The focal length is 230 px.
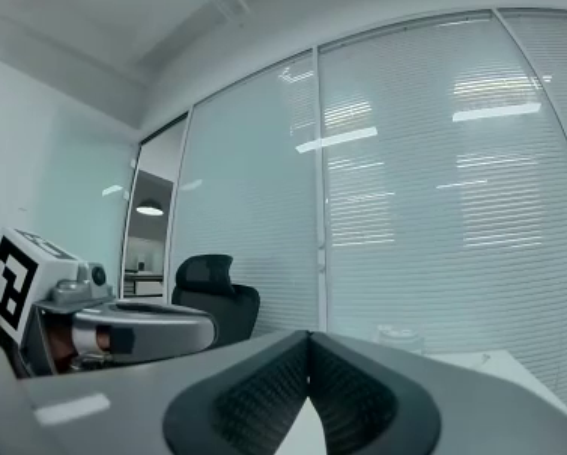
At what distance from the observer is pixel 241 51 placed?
1493 millimetres

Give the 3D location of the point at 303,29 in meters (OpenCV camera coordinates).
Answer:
(0.094, -1.315, 1.225)

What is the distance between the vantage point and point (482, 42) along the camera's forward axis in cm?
66.1

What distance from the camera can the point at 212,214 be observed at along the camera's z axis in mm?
1313

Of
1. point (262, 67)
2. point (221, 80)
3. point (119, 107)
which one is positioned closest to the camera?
point (262, 67)

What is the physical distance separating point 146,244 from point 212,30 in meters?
2.21

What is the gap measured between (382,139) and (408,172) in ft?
0.63

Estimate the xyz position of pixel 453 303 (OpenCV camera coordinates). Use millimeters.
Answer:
(589, 274, 649)

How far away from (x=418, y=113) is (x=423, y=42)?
0.47 meters

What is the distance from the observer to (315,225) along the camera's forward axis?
0.97 metres

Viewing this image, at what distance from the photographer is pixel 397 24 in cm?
89.6

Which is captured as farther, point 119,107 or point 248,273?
point 119,107

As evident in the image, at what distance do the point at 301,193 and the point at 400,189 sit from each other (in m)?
0.43

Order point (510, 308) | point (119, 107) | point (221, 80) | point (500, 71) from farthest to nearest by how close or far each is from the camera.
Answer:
point (119, 107)
point (221, 80)
point (500, 71)
point (510, 308)

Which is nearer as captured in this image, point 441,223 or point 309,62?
point 441,223

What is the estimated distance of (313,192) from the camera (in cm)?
99.9

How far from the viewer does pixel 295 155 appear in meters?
1.08

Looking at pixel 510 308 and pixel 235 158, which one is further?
pixel 235 158

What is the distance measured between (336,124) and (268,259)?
0.72 m

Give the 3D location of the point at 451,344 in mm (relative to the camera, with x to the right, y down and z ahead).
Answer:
(582, 421, 625)

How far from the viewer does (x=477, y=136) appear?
667mm

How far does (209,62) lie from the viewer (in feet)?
5.54

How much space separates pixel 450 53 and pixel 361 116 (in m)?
0.57
